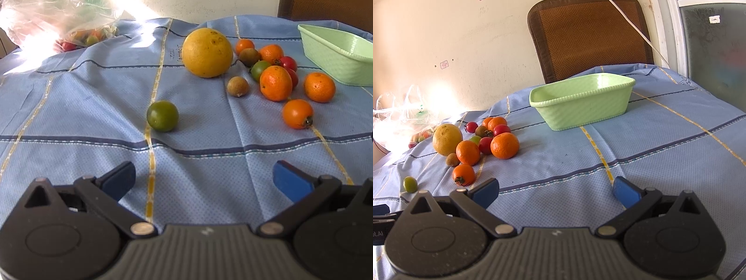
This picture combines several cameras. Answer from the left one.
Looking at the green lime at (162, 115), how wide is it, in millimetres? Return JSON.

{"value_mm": 28}

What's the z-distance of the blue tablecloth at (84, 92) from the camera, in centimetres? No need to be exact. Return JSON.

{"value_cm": 21}

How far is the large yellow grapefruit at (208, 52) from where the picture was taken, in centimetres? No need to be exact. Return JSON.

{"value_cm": 24}

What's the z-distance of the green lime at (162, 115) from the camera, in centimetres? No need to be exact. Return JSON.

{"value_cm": 18}

